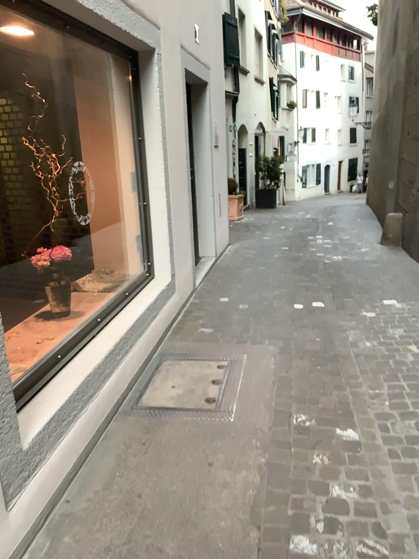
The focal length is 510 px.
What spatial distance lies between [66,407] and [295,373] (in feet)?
5.07

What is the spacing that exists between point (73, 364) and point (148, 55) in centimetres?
231

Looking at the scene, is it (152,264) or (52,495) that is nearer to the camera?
(52,495)

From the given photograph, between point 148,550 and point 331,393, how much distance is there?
151 centimetres

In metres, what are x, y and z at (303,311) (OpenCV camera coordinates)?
(0.82, 0.28, 4.47)

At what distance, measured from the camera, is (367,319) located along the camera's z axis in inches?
167

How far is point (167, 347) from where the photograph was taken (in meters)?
3.77

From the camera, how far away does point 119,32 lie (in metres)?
2.96

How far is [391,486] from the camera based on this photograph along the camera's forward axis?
218 cm

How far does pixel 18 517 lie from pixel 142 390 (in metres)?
1.31

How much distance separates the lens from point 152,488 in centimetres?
220

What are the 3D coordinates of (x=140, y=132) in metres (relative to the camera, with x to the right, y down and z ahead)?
(-0.51, -1.09, 3.83)

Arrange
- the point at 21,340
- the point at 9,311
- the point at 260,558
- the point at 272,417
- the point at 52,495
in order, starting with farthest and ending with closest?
the point at 9,311
the point at 21,340
the point at 272,417
the point at 52,495
the point at 260,558

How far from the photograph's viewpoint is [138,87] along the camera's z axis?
378 centimetres

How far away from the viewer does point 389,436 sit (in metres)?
2.54

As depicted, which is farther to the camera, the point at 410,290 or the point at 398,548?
the point at 410,290

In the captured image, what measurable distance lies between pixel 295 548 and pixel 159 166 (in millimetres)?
2852

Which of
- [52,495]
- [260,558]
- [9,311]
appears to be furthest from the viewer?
[9,311]

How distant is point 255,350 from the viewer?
3655 millimetres

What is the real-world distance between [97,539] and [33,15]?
2.27 meters

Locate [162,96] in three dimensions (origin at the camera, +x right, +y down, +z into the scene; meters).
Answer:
(-0.35, -1.36, 3.84)

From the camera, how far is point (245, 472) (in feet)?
7.52

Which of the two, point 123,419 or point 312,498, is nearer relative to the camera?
point 312,498
